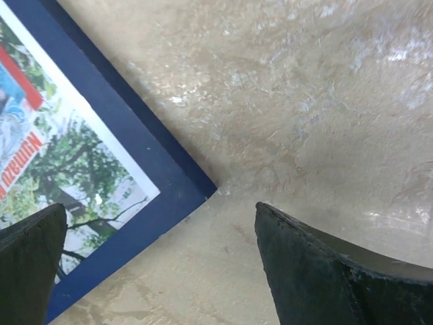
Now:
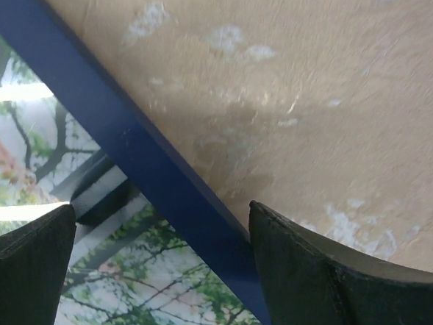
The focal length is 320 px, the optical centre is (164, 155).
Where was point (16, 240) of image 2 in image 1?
on the gripper
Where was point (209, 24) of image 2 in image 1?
out of view
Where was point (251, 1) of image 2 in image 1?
out of view
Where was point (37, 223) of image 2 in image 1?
on the gripper
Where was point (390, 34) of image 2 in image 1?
out of view
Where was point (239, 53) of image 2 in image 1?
out of view
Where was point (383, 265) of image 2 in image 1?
on the gripper
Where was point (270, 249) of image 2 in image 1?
on the gripper
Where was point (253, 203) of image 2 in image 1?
on the gripper
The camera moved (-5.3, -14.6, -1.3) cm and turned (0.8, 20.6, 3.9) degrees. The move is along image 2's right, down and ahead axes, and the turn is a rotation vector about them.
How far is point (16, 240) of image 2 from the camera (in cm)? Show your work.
Match in image 1: it moves with the camera, so can't triangulate
Depth ≈ 9.6 cm
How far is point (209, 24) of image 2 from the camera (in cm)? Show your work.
Match in image 1: out of view, so can't triangulate
Depth ≈ 14.6 cm
